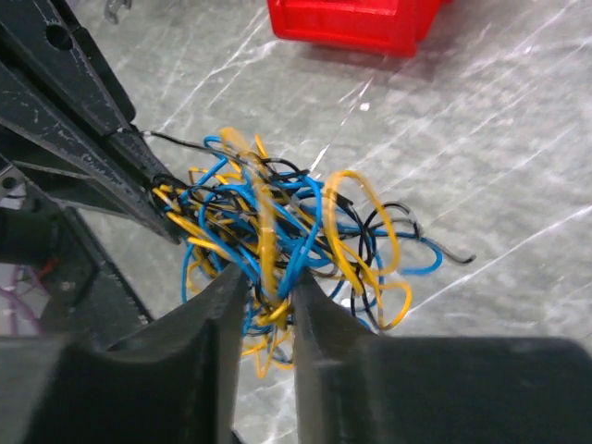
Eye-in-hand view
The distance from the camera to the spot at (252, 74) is 0.36 metres.
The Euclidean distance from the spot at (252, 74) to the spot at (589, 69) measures 0.25 metres.
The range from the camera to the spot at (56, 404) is 0.04 metres.
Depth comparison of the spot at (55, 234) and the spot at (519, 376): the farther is the spot at (55, 234).
